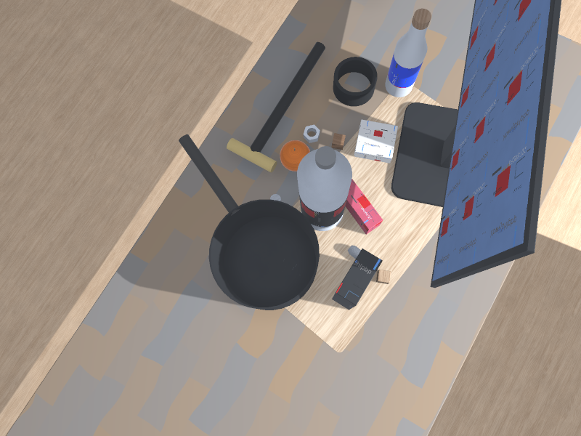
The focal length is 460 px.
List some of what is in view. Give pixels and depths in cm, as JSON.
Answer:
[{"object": "cube", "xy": [383, 276], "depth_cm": 90.2}, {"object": "pot", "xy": [258, 246], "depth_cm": 94.8}, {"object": "hammer", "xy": [276, 115], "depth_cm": 99.2}, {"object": "block", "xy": [338, 141], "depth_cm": 97.2}]

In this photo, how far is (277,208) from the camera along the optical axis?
0.90m

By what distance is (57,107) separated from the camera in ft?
6.33

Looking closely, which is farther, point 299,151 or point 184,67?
point 184,67

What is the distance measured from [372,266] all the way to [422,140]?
35.2 cm

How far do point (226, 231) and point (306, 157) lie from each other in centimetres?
26.1

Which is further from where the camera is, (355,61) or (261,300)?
(355,61)

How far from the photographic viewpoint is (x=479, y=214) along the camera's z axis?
58.9 centimetres

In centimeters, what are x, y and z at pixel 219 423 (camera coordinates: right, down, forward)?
(-13.4, 38.9, 87.6)

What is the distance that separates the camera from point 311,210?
81.1 cm

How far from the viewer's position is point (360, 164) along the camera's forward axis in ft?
3.22

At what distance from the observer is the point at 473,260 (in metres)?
0.57

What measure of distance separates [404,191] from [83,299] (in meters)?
1.33

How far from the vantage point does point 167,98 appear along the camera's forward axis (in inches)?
75.37

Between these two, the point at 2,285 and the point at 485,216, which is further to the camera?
the point at 2,285

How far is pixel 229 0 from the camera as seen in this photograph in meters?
2.01

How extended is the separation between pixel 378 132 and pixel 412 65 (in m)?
0.15

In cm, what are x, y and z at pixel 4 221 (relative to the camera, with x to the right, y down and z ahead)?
(-112.7, 1.6, 182.3)
